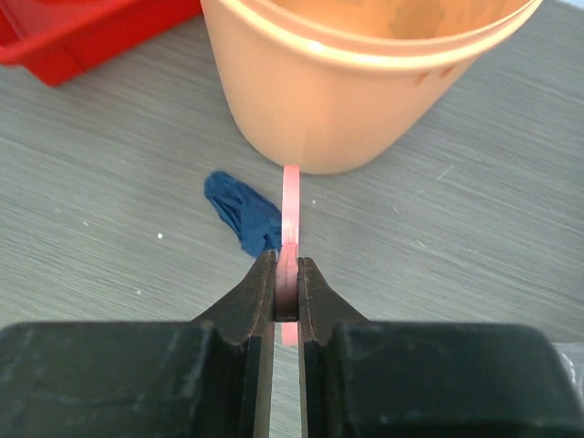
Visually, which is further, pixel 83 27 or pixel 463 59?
pixel 83 27

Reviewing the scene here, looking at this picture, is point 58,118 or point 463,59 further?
point 58,118

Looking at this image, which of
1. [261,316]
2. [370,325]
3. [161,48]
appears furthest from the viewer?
[161,48]

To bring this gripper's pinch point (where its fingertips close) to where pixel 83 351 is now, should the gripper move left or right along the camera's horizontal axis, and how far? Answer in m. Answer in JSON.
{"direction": "left", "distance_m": 0.017}

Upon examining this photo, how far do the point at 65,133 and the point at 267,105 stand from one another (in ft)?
0.890

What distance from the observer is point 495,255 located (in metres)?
0.412

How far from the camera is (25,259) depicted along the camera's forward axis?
36.6cm

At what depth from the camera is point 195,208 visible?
393mm

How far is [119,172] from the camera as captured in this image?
0.394m

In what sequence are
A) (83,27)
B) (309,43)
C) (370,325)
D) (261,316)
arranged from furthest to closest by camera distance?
(83,27) → (309,43) → (261,316) → (370,325)

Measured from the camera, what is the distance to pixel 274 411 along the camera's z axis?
1.171ft

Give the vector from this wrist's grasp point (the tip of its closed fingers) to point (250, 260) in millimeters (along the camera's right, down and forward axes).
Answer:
(-44, 27, 237)

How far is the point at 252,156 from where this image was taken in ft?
1.349

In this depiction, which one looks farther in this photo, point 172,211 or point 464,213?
point 464,213

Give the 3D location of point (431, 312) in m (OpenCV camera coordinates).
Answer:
(0.151, 0.103, 0.391)

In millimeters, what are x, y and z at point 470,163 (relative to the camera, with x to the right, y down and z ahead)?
(216, -67, 433)

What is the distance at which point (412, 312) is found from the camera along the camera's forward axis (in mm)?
390

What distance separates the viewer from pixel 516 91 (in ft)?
1.508

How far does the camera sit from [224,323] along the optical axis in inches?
3.03

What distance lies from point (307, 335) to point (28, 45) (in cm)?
41.0

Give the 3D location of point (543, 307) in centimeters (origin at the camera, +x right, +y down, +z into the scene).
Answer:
(28.6, 10.2, 40.4)

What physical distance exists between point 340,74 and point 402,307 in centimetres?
27.9

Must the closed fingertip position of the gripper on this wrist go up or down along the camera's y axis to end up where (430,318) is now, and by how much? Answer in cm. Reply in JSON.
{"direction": "down", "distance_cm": 9.2}

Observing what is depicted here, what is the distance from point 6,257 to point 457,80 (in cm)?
55.9

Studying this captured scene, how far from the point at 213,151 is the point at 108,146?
0.387 feet

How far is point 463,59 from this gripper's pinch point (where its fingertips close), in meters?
0.146

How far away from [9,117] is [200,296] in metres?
0.295
